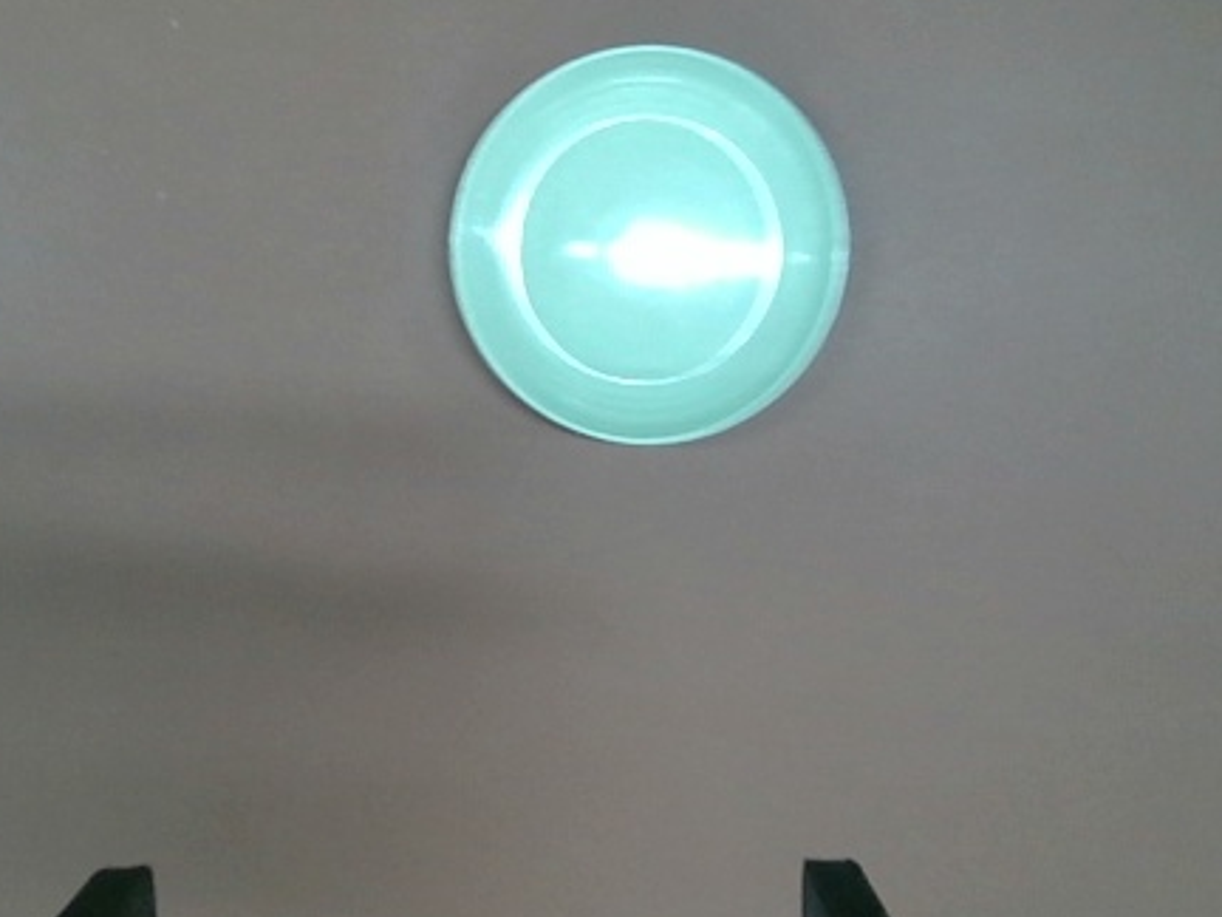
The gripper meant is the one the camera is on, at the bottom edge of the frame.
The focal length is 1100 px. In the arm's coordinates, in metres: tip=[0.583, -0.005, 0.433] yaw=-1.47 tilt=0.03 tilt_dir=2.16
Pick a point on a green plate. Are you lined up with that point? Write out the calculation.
Green plate: pixel (649, 244)
Where the gripper would land: (548, 488)
Gap right in the picture ≈ 0.054 m
Gap up in the picture ≈ 0.128 m
Picture right, in the arm's axes = (cos(yaw), sin(yaw)) = (cos(-1.47), sin(-1.47)) = (0.101, -0.995)
Picture up, in the arm's axes = (-sin(yaw), cos(yaw)) = (0.995, 0.101)
Move = gap right * picture right + gap up * picture up = 0.054 * (0.101, -0.995) + 0.128 * (0.995, 0.101) = (0.133, -0.041) m
New position = tip + move = (0.583, -0.005) + (0.133, -0.041) = (0.716, -0.046) m
Distance to move = sqrt(0.133^2 + (-0.041)^2) = 0.139 m
Lined up (within 0.02 m)? 0.139 >= 0.02, so no
